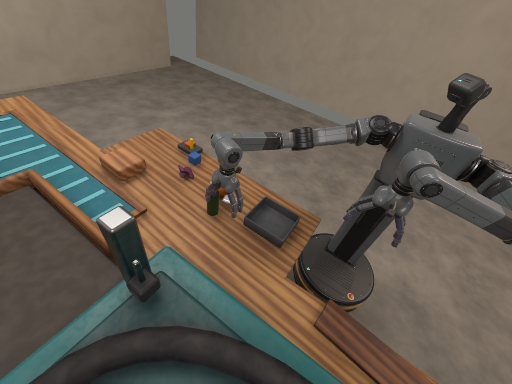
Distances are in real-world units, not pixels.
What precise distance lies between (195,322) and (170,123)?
3287mm

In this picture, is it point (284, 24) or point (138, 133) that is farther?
point (284, 24)

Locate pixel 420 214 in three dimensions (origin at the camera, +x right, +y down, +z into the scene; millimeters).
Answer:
(2006, 274, 2787)

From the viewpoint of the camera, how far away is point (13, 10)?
2926mm

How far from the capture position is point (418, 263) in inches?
87.87

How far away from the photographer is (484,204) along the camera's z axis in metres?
0.570

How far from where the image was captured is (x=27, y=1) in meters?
2.986

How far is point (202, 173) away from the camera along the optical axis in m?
1.375

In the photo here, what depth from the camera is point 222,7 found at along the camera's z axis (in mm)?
4976

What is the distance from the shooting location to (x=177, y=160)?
1.425 meters

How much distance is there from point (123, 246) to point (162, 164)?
3.107 feet

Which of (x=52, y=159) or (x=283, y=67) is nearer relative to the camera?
(x=52, y=159)

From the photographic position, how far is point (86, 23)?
359.0cm

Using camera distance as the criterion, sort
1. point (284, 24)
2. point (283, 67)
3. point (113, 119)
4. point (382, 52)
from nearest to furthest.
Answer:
point (113, 119) → point (382, 52) → point (284, 24) → point (283, 67)

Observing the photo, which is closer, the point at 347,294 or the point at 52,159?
the point at 52,159

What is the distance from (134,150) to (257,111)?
3.104 metres

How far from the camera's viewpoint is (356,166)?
3352 millimetres

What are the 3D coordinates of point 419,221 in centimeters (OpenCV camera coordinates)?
(192.4, 34.7, 268.9)

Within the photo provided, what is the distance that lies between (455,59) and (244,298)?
464.6 centimetres

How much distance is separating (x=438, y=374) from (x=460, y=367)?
207mm

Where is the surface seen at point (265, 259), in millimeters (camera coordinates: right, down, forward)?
(42, 302, 1021)

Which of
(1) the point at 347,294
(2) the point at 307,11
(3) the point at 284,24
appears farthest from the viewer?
(3) the point at 284,24

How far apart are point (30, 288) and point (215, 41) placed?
242.57 inches
